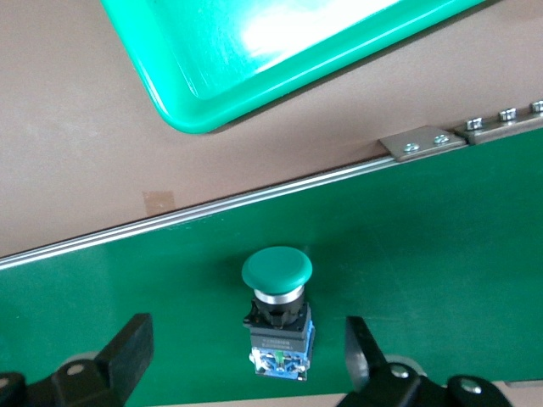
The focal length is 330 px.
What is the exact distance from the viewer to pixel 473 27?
198mm

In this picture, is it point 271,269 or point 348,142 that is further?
point 348,142

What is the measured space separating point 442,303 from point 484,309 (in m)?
0.023

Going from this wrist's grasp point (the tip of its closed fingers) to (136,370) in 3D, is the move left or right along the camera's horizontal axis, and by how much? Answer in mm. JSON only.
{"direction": "left", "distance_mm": 45}

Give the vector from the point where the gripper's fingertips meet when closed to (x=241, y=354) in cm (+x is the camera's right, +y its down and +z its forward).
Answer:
(-1.2, 4.7, 6.9)

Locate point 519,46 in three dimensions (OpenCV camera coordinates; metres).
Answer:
(0.149, -0.096, 0.197)

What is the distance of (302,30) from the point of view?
216mm

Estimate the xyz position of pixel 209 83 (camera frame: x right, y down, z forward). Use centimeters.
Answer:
(-4.7, -8.9, 24.1)

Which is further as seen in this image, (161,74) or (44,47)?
(44,47)

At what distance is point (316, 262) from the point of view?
0.196 meters

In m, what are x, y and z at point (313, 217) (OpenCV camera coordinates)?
(0.023, 0.007, 0.187)

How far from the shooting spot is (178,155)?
0.879 feet

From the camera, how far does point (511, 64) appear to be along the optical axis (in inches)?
7.93

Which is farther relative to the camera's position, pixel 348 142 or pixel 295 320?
pixel 348 142

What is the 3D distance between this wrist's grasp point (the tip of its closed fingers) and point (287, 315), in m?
0.024

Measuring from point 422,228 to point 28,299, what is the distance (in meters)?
0.296

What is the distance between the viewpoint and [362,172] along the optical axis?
0.570 feet

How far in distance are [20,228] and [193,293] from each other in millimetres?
233

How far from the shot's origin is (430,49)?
207 mm

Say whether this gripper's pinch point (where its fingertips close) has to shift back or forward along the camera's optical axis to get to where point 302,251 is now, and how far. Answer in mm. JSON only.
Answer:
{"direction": "forward", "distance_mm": 32}

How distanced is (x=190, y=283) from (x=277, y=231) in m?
0.074

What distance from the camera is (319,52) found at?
209mm

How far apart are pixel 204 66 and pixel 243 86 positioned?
0.035 metres

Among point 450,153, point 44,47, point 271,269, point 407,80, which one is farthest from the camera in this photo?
point 44,47

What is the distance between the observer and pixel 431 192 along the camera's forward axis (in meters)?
0.169

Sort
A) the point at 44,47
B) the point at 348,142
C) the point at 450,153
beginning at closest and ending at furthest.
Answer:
1. the point at 450,153
2. the point at 348,142
3. the point at 44,47

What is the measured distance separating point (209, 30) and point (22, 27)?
15.6 cm
